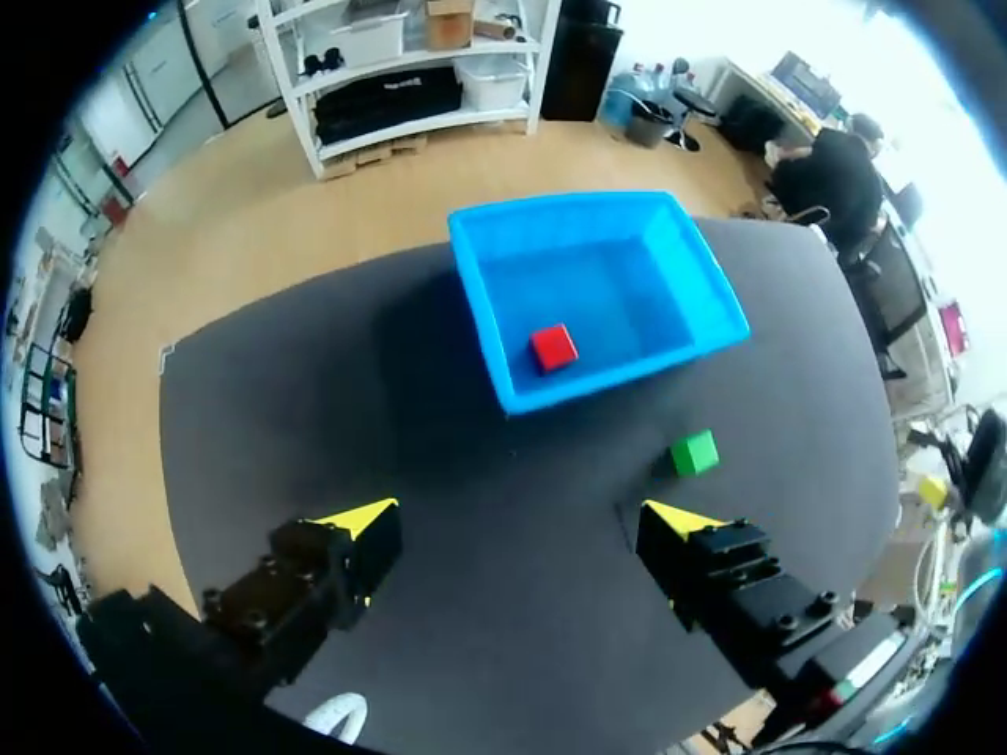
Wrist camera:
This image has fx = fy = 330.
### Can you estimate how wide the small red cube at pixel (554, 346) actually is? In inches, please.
1.2 in

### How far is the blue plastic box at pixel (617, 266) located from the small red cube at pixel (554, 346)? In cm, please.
13.5 cm

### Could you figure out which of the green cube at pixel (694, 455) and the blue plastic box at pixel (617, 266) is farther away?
the blue plastic box

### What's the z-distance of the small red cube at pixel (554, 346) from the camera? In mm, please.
252 mm

